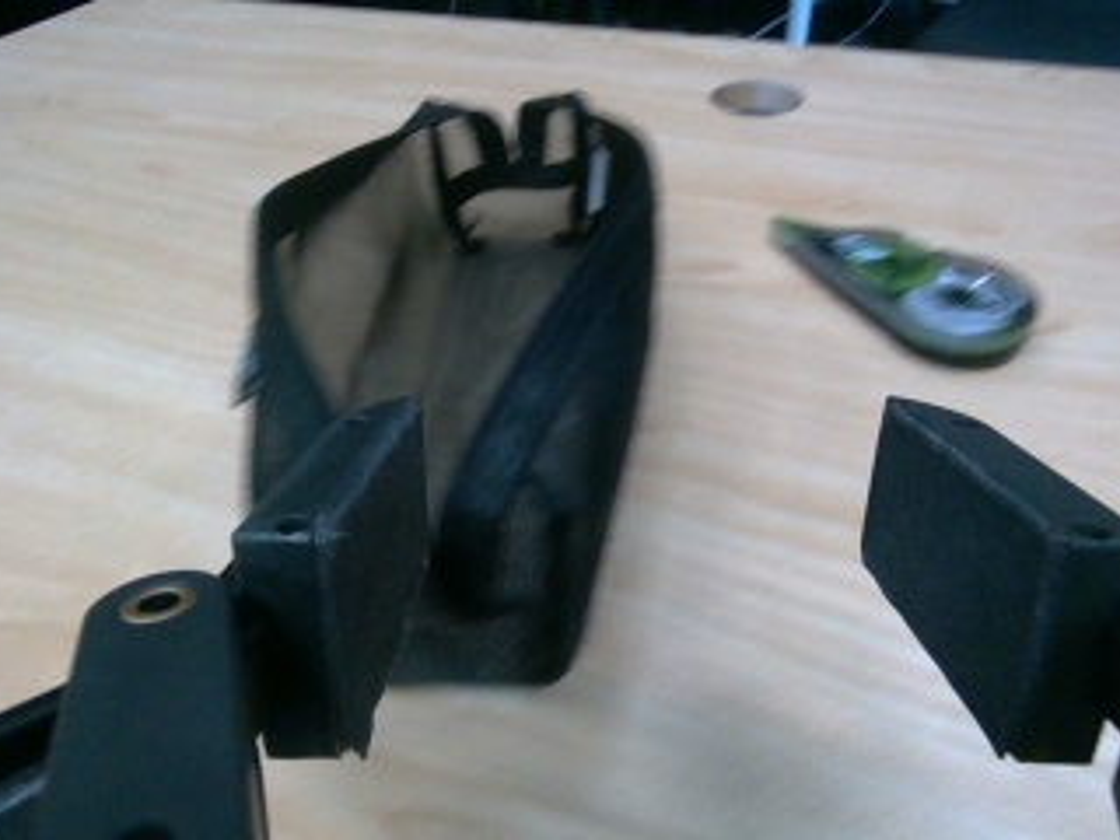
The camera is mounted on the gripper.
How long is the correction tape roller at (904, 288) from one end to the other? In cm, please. 9.2 cm
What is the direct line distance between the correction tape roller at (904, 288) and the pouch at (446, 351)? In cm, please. 16.1 cm
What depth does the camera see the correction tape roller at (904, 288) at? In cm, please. 26.1 cm
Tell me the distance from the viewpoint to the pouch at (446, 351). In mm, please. 272 mm
